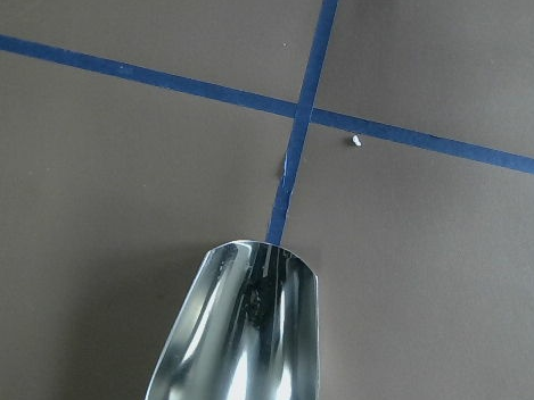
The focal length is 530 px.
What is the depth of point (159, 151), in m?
0.342
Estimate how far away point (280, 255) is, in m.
0.335
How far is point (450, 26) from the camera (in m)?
0.350
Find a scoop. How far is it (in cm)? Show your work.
Location: (235, 383)
Opposite edges: (157, 363), (318, 363)
Apparent size = 318 - 157 = 161 px
Actual size ≈ 9.5 cm
Distance from the camera = focal length * actual size / apparent size = 530 * 9.5 / 161 = 31.3 cm
